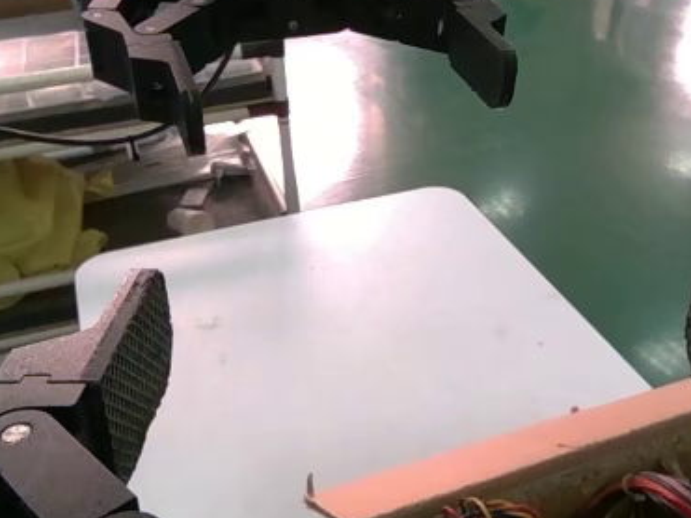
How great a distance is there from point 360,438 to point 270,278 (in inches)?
11.38

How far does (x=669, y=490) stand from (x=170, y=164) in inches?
59.18

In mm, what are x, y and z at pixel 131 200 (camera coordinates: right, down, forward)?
(-433, -120, 1664)

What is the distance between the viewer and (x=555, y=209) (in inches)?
89.49

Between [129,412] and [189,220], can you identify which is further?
[189,220]

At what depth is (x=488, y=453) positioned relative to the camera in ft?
1.48

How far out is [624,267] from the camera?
2048 mm

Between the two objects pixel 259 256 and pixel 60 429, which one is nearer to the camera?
pixel 60 429

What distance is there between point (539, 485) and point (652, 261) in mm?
1773

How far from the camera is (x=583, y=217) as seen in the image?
2.25m

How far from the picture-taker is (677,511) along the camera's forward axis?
0.40m

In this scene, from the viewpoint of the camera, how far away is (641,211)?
2259 millimetres

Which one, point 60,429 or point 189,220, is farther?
point 189,220

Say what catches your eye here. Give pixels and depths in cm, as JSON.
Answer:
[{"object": "white table", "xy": [358, 332], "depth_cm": 91.4}]

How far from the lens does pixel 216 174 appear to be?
5.737 feet

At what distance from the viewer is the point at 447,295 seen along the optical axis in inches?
37.98

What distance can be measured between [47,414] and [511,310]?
2.810 feet

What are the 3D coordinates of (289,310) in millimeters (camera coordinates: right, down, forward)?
(-64, 59, 949)
